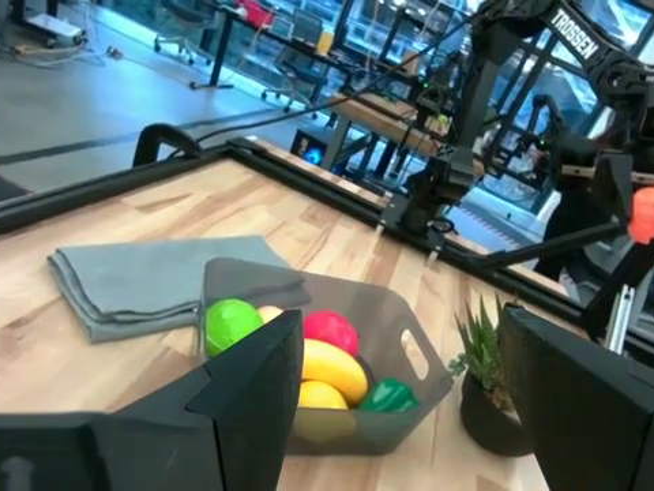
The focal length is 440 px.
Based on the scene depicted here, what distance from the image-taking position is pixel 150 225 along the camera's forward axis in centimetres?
53.9

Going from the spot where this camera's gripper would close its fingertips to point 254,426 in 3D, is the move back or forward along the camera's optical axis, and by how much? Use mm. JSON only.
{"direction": "back", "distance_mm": 36}

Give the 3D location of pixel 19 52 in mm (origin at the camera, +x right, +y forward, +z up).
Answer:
(-2235, 3372, 1408)

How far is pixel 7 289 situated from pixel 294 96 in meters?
4.524

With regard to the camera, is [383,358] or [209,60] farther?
[209,60]

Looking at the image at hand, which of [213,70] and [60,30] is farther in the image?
[213,70]

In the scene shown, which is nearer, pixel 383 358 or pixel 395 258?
pixel 383 358

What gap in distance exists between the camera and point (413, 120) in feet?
6.922

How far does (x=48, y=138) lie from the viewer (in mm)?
2547

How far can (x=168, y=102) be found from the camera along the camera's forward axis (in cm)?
384.7

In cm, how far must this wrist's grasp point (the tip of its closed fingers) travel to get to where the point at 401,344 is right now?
32.5

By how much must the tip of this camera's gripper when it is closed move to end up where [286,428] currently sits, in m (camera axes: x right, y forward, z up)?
(-0.026, -0.017, -0.018)

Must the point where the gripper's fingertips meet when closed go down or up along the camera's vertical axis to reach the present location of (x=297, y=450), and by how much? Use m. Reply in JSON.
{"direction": "down", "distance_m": 0.134}

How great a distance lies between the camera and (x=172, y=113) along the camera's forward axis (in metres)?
3.643

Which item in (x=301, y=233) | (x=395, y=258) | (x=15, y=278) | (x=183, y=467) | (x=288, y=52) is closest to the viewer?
(x=183, y=467)

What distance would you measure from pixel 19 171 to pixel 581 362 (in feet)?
8.519

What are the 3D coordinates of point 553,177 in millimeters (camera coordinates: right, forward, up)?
(256, 479, 76)

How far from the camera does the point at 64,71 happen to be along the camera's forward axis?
3.542 meters

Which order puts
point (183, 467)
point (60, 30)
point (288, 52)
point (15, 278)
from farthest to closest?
point (288, 52)
point (60, 30)
point (15, 278)
point (183, 467)

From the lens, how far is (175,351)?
0.382 metres

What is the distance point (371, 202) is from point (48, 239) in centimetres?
54.9

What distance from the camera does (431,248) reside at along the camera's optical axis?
2.538 ft

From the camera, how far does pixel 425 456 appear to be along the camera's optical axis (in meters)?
0.379

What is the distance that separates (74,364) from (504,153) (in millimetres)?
2204

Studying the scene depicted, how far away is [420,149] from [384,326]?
1668 millimetres

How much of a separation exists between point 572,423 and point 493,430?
37.0cm

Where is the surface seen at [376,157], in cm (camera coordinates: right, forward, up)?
(39.6, 344.3, 68.6)
